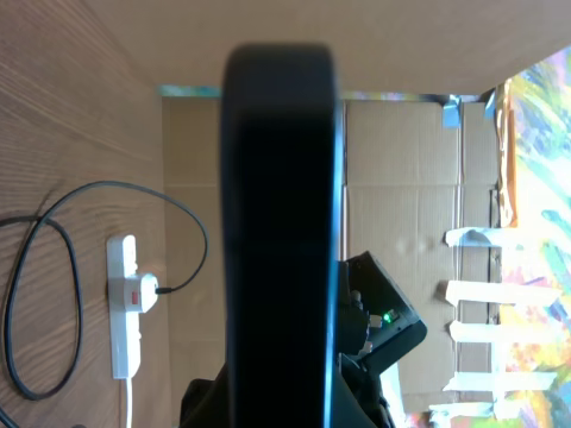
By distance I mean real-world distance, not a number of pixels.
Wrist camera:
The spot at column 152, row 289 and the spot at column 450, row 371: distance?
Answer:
84.6 cm
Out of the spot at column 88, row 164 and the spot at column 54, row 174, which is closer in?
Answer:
the spot at column 54, row 174
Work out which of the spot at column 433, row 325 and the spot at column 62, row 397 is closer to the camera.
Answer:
the spot at column 62, row 397
